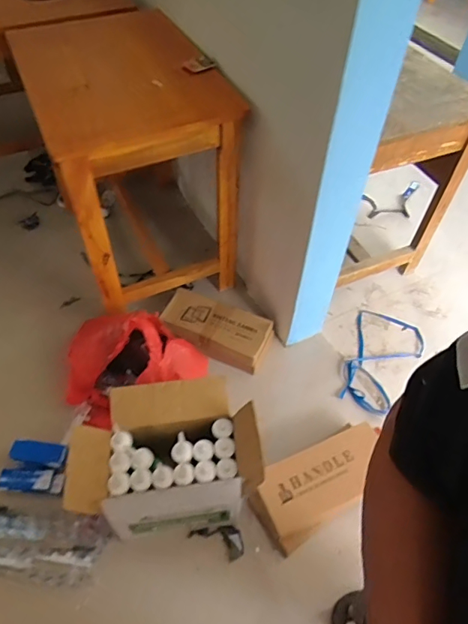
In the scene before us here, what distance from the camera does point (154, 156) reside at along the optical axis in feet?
3.858

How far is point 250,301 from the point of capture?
5.713 ft

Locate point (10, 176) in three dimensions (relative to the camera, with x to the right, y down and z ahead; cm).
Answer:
(-101.0, -61.4, 209.4)

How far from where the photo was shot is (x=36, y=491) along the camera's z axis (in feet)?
4.154

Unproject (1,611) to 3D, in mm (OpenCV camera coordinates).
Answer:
(-589, 757, 1228)

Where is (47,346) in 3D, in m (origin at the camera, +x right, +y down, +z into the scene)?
(-0.595, 0.110, 1.507)

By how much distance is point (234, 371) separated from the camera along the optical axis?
153.3cm

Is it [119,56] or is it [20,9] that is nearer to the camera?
[119,56]

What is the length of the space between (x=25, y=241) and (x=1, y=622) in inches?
50.84

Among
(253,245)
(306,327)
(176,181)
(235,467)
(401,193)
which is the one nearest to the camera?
(235,467)

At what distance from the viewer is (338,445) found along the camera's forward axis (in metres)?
1.314

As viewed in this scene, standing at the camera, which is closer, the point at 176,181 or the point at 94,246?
the point at 94,246

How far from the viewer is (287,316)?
1681 millimetres

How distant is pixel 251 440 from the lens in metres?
1.079

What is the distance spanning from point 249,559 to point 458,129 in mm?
1294

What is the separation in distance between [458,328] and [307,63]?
45.68 inches

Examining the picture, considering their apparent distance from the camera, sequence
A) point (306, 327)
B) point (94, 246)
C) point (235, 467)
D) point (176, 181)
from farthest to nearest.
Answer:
1. point (176, 181)
2. point (306, 327)
3. point (94, 246)
4. point (235, 467)

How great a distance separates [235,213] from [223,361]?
1.556ft

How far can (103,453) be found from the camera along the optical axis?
109.3 cm

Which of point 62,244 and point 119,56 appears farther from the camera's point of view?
point 62,244

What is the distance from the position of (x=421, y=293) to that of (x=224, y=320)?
80.7 centimetres

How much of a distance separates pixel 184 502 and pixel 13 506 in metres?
0.520

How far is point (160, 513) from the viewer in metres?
1.077
